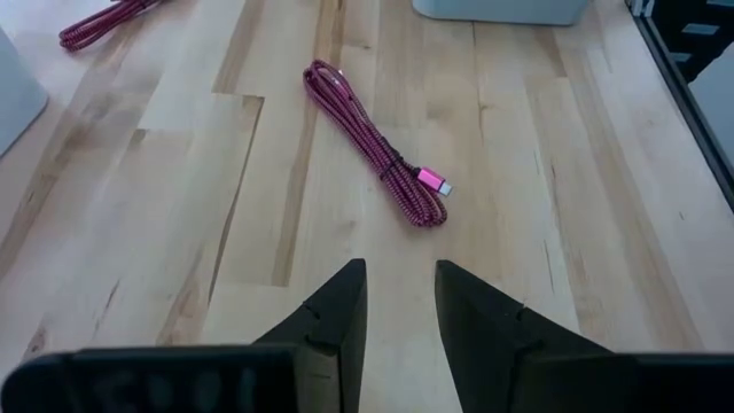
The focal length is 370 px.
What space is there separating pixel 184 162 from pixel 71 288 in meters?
0.10

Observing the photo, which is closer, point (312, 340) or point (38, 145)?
point (312, 340)

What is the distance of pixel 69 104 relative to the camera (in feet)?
0.92

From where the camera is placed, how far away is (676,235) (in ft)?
0.86

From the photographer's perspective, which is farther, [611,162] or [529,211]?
[611,162]

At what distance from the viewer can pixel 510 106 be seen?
31.5 centimetres

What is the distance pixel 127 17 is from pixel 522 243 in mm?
383

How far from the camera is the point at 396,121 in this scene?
0.30 m

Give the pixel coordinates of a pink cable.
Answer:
[374,146]

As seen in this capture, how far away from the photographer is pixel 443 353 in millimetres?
209

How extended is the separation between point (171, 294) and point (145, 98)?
0.17 meters

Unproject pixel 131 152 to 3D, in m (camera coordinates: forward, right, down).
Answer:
(0.262, -0.170, -0.042)

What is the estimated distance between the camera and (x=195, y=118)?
0.925 feet

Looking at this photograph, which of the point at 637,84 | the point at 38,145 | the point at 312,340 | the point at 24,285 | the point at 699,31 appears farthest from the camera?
the point at 699,31

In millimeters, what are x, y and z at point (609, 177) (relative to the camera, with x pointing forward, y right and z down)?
(284, 185, -26)

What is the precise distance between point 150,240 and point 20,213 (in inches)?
3.39

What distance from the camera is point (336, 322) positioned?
0.07 metres

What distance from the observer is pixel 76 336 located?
199 mm
